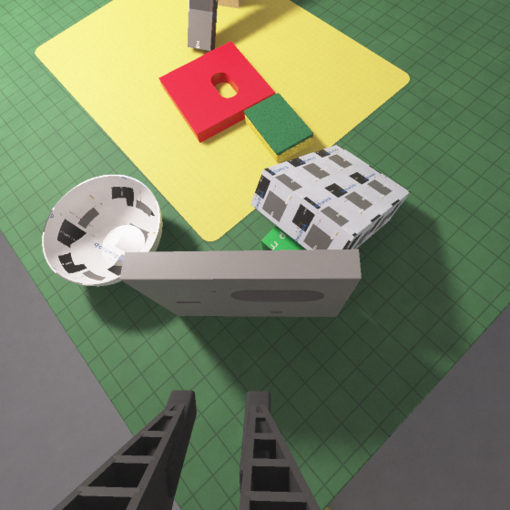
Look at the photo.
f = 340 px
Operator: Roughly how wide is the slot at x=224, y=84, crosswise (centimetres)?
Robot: 3.2cm
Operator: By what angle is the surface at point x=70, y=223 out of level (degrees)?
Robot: 58 degrees
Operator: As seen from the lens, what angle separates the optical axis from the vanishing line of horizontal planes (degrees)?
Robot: 68 degrees
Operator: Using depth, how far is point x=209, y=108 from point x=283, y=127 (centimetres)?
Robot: 13.2cm
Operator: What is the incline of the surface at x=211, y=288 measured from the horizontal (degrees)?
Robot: 90 degrees
